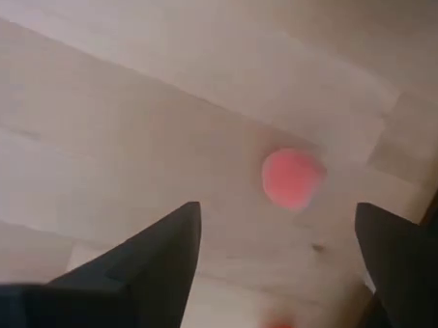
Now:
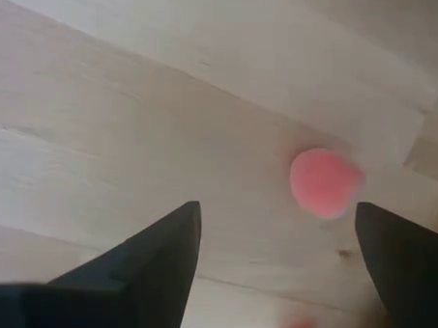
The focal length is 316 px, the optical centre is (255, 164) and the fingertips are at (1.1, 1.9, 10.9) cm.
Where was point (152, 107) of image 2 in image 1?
[144, 115]
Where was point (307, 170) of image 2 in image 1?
[278, 168]
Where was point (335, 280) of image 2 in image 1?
[311, 275]
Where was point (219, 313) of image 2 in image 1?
[203, 307]
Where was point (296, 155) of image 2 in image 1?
[267, 155]
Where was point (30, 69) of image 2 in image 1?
[35, 82]
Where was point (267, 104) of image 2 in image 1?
[241, 111]
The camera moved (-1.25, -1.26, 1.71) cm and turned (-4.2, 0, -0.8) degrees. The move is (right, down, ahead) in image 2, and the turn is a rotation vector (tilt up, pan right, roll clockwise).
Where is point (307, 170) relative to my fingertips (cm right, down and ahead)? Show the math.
In image 1: (278, 168)
Lens distortion: small
Without the rotation = (278, 168) rotated by (4.2, 0, 0.8) degrees = (278, 145)
Disparity in x = 278 - 307 = -29 px
Pixels from centre = 278 - 255 = 23 px
Depth = (focal length * move right - pixels from centre * move ahead) / disparity = (316 * (-1.25) - 23 * 1.71) / (-29) = (-395 - 39.33) / (-29) = -434.33 / (-29) = 15.0 cm
Right of the camera = (x - centre x) * depth / focal length = (307 - 255) * 15.0 / 316 = 2.5 cm
Down from the camera = (y - centre y) * depth / focal length = (170 - 164) * 15.0 / 316 = 0.3 cm
From the fingertips = (right, down, depth) - fingertips = (2.5, 0.3, 15.0) - (1.1, 1.9, 10.9) = (1.4, -1.6, 4.1) cm
Would the fingertips close on that exact spot? no
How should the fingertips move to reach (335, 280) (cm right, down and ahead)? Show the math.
In image 1: (311, 275)
Lens distortion: small
Without the rotation = (311, 275) rotated by (4.2, 0, 0.8) degrees = (308, 250)
Disparity in y = 250 - 280 = -30 px
Pixels from centre = 250 - 164 = 86 px
Depth = (focal length * move down - pixels from centre * move ahead) / disparity = (316 * (-1.26) - 86 * 1.71) / (-30) = (-398.16 - 147.06) / (-30) = -545.22 / (-30) = 18.2 cm
Right of the camera = (x - centre x) * depth / focal length = (335 - 255) * 18.2 / 316 = 4.6 cm
Down from the camera = (y - centre y) * depth / focal length = (280 - 164) * 18.2 / 316 = 6.7 cm
From the fingertips = (right, down, depth) - fingertips = (4.6, 6.7, 18.2) - (1.1, 1.9, 10.9) = (3.5, 4.8, 7.3) cm
Would the fingertips close on that exact spot? no
